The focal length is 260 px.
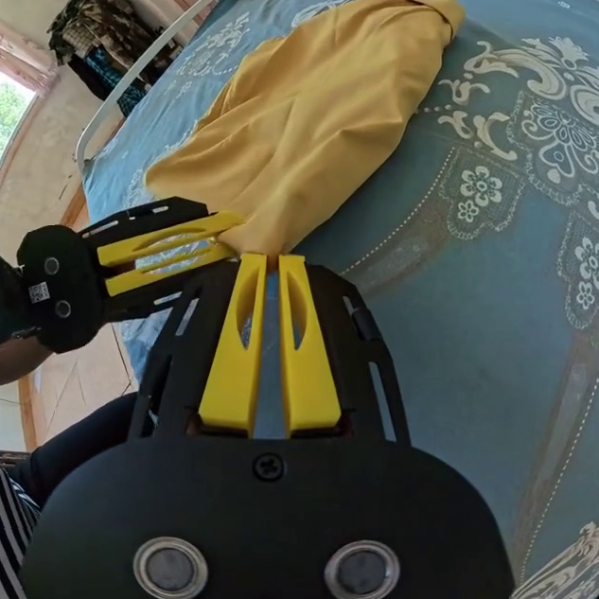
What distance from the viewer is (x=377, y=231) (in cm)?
21.2

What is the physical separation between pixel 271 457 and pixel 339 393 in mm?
27

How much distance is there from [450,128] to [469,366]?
209 millimetres

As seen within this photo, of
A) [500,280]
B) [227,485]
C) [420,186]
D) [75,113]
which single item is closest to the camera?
[227,485]

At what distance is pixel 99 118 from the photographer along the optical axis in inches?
21.24

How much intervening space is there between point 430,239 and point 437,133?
0.112 metres

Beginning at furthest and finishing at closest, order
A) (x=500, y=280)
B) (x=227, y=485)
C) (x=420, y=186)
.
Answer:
(x=420, y=186)
(x=500, y=280)
(x=227, y=485)

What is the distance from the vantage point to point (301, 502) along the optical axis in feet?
0.146

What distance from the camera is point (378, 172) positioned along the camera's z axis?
0.221 metres

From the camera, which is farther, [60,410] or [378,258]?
[60,410]

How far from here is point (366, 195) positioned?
22.2cm

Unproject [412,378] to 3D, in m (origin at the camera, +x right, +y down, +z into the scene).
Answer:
(0.079, 0.057, 0.175)

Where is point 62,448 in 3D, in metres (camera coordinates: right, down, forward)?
(-0.335, 0.237, 0.258)

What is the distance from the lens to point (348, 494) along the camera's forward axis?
1.82 inches

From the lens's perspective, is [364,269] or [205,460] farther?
[364,269]

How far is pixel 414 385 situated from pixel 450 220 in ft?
0.420

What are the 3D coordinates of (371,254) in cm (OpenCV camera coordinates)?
(5.9, -3.6, 21.1)

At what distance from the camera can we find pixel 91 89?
1367 mm

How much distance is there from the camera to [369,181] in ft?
0.732

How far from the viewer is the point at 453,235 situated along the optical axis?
18.4 cm

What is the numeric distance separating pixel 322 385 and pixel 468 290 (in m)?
0.156

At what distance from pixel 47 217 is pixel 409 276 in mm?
3630

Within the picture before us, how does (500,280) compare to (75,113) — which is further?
(75,113)
